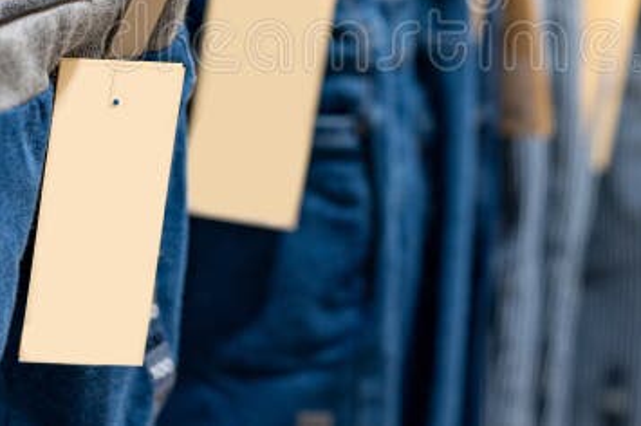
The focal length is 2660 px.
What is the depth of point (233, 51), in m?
1.14
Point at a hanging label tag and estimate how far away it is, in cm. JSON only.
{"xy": [102, 212], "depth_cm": 96.2}
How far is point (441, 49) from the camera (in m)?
1.25
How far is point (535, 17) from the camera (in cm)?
130.5
